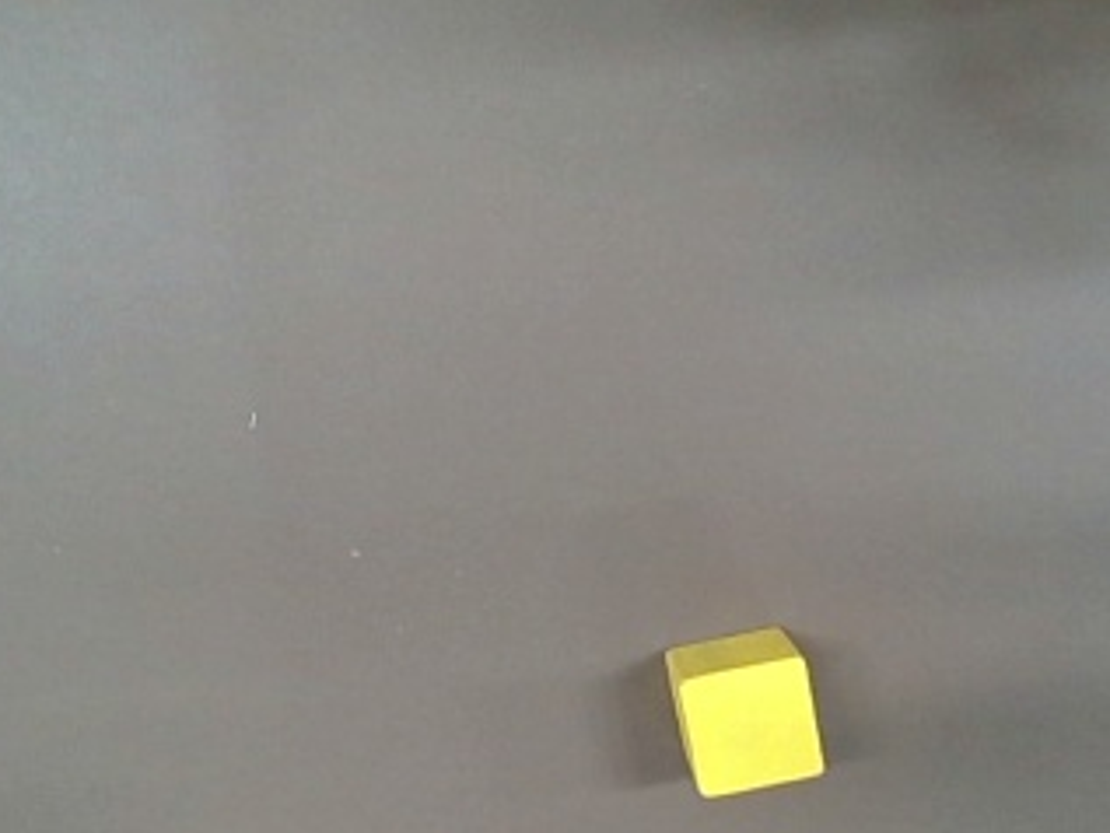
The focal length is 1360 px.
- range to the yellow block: 52.2 cm
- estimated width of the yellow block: 5.1 cm
